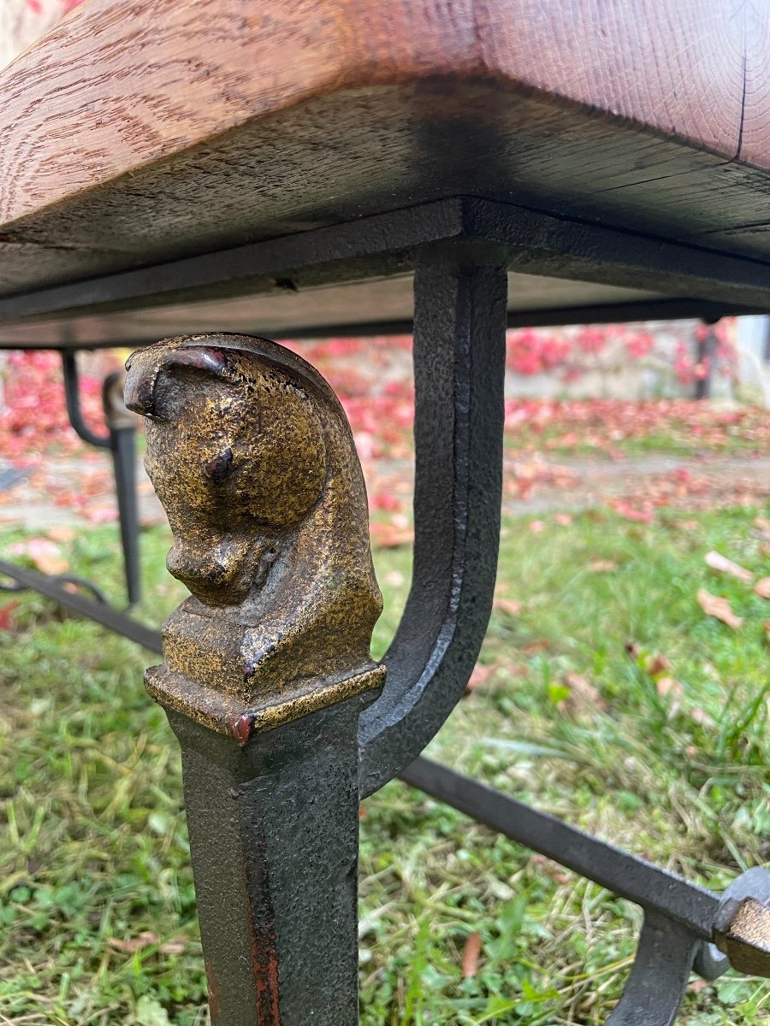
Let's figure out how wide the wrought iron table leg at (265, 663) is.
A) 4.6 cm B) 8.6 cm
A
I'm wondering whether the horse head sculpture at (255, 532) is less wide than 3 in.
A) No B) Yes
B
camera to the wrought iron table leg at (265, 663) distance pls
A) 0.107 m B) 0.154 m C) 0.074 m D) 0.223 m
D
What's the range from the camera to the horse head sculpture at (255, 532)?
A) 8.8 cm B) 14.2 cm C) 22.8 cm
C
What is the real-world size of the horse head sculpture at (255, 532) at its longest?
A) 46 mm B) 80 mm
B
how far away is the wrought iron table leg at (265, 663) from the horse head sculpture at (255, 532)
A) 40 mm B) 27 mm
B
